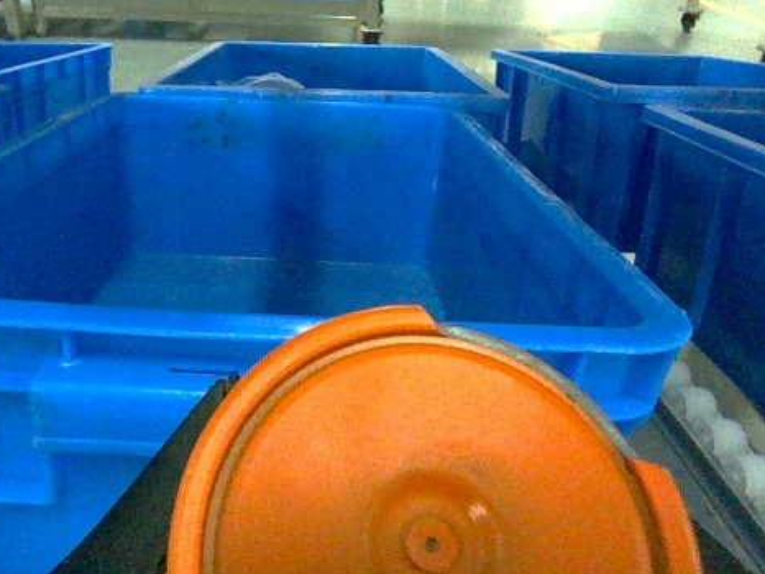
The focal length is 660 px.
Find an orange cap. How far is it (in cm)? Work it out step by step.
Location: (434, 497)
Endpoints: (186, 466), (659, 466)
Span in pixels = 659 − 186 = 473 px
Real span ≈ 4.7 cm
Depth = focal length × real span / span in pixels = 660 × 4.7 / 473 = 6.6 cm
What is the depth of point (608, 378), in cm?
21.2
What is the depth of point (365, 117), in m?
0.596
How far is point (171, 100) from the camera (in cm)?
59.8
